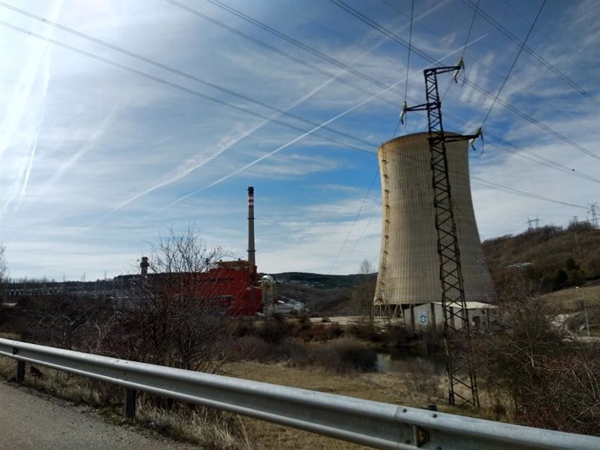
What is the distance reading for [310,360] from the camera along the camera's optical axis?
100 feet

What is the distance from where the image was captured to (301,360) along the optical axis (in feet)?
99.1

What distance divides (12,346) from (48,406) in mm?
1951

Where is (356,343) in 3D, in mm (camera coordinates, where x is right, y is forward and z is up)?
(4552, 38594, -9634)

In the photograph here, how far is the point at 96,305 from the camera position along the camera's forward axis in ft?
43.6

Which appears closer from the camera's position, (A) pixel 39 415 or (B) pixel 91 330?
(A) pixel 39 415

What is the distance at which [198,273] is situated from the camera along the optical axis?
9188 mm

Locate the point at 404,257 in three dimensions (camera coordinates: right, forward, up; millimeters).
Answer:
(8105, 36781, -2522)

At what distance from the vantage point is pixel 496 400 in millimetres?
15812

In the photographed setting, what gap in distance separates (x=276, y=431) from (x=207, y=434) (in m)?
5.18

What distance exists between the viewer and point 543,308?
14.4m

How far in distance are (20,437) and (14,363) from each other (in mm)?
4811

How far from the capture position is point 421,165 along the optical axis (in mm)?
35875

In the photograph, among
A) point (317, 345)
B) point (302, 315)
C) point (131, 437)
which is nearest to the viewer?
point (131, 437)

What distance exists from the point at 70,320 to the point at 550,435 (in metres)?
11.8

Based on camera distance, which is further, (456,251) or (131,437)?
(456,251)

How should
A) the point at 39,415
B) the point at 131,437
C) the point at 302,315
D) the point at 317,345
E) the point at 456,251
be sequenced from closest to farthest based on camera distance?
the point at 131,437 → the point at 39,415 → the point at 456,251 → the point at 317,345 → the point at 302,315

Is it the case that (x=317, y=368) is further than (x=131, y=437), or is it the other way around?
(x=317, y=368)

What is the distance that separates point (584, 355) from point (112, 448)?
9383 millimetres

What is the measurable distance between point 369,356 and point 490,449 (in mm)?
34865

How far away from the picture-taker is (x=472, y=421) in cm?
246

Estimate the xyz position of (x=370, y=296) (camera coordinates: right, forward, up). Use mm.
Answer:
(10461, 70188, -10589)

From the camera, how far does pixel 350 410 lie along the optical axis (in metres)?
2.91
